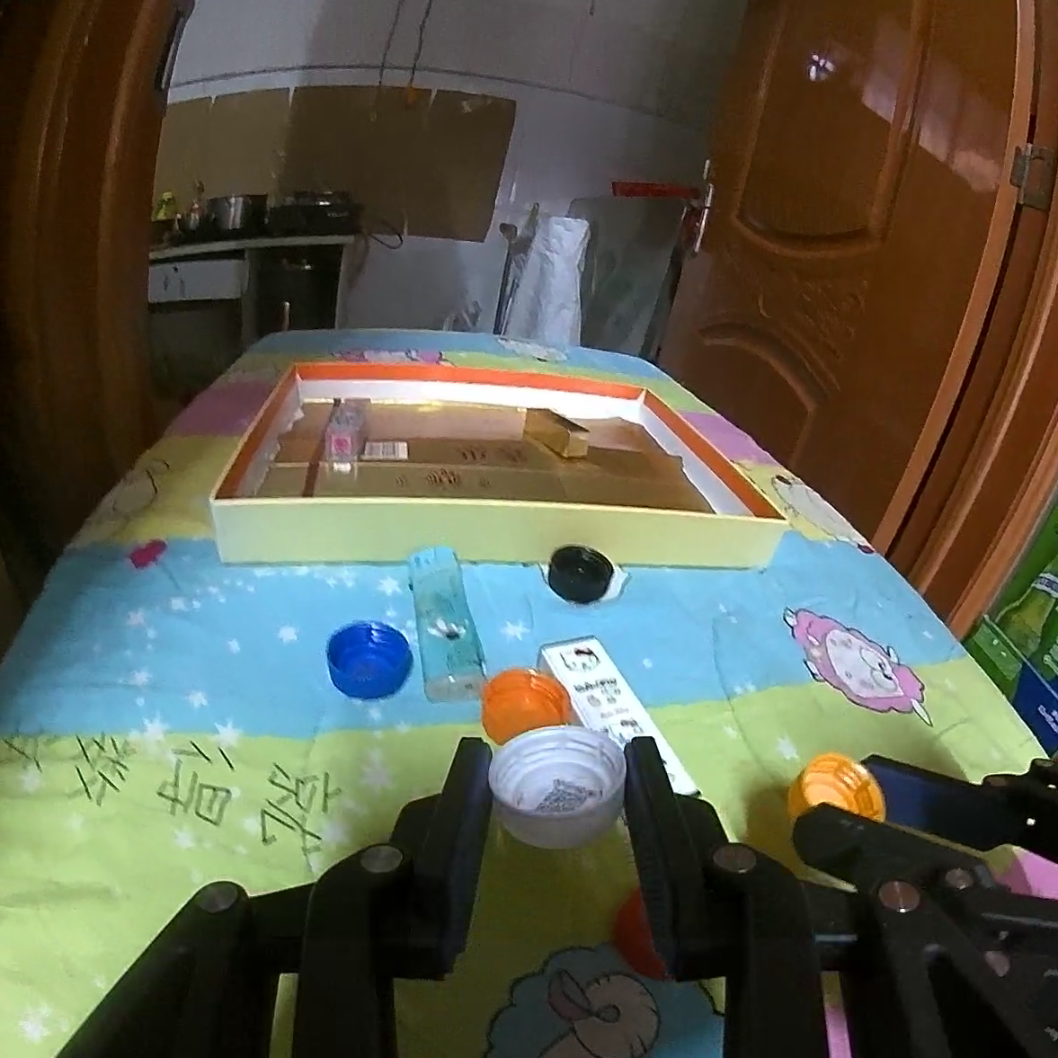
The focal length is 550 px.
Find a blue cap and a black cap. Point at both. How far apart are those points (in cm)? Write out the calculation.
Blue cap: pixel (368, 657), depth ≈ 19.4 cm
Black cap: pixel (578, 572), depth ≈ 24.9 cm
Offset in the image plane ≈ 8.5 cm
Depth offset = 24.9 - 19.4 = 5.5 cm
Distance = sqrt(offset in the image plane^2 + depth offset^2) = sqrt(8.5^2 + 5.5^2) = 10.1 cm
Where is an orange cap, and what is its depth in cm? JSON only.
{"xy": [833, 778], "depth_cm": 14.2}
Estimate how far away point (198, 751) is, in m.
0.146
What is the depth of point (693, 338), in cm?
111.2
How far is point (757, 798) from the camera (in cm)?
18.1
